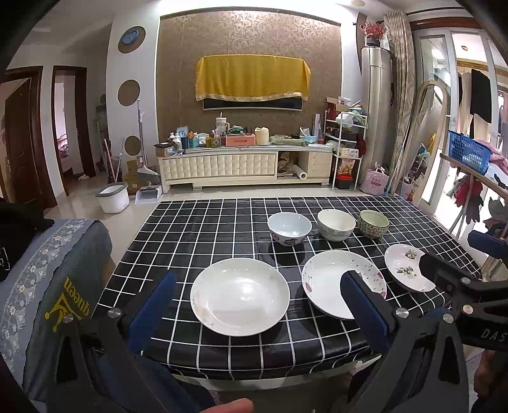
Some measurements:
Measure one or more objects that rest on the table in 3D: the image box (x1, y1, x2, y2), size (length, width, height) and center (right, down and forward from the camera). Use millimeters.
1. white plate: [190, 258, 290, 336], [175, 157, 26], [-26, 164, 329] mm

